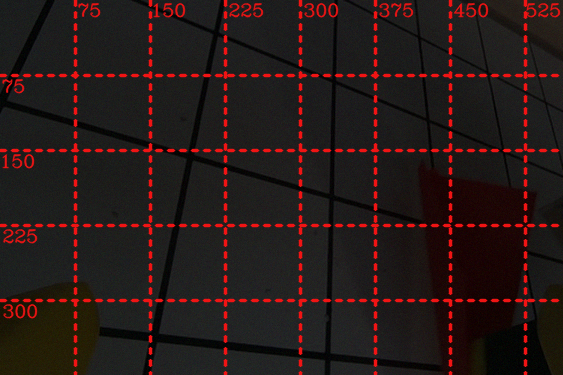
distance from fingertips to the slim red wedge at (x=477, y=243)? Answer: 219 millimetres
